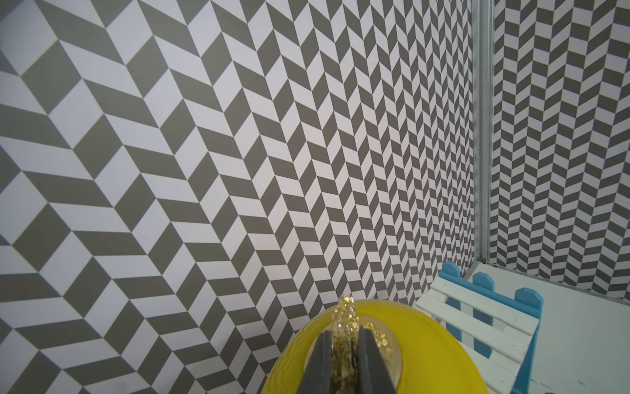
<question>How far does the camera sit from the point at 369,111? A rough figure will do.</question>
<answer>32 centimeters.</answer>
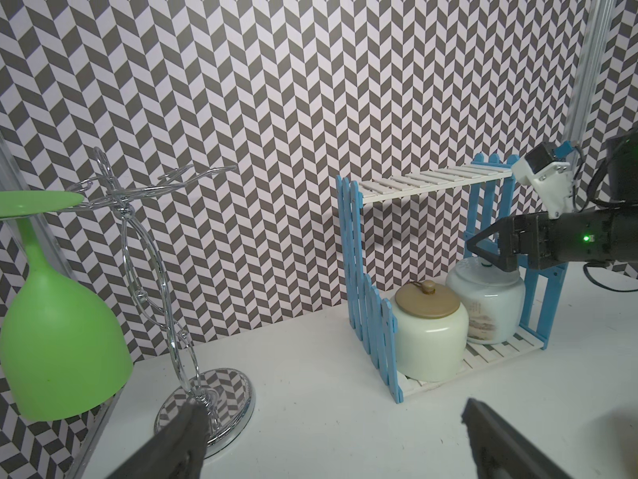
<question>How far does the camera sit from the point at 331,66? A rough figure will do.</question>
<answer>52 centimeters.</answer>
